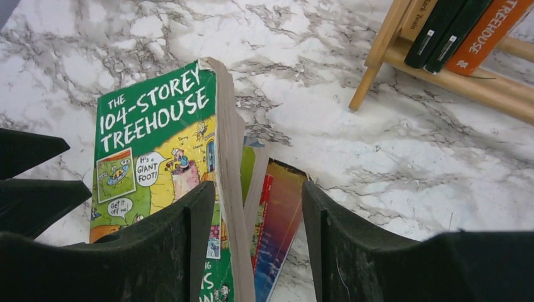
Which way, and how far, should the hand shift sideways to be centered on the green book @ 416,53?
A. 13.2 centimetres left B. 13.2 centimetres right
B
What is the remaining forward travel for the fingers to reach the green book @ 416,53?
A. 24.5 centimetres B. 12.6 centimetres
B
